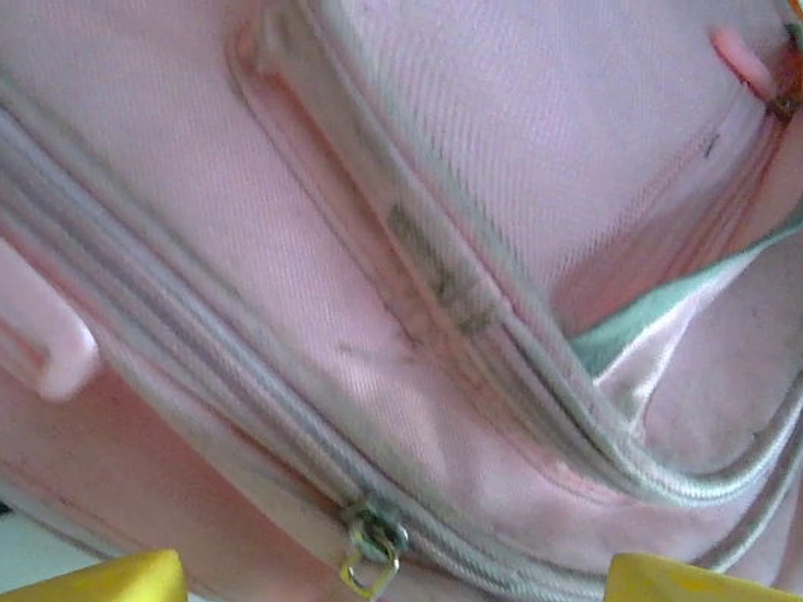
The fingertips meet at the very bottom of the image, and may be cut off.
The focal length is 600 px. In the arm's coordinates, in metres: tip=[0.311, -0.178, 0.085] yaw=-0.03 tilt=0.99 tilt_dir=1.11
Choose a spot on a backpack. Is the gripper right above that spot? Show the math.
Backpack: at (450, 302)
Spot straight below the gripper: (365, 585)
Offset right in the picture: about 0.002 m
Offset up in the picture: about 0.044 m
Picture right, in the arm's axes = (cos(yaw), sin(yaw)) = (cos(-0.03), sin(-0.03)) = (1.000, -0.030)
Picture up, in the arm's axes = (-sin(yaw), cos(yaw)) = (0.030, 1.000)
Move = offset right * picture right + offset up * picture up = 0.002 * (1.000, -0.030) + 0.044 * (0.030, 1.000) = (0.003, 0.044) m
Goal = tip + move = (0.311, -0.178) + (0.003, 0.044) = (0.314, -0.134) m
Length of the move = sqrt(0.003^2 + 0.044^2) = 0.044 m
Lined up (within 0.02 m)? 0.044 >= 0.02, so no
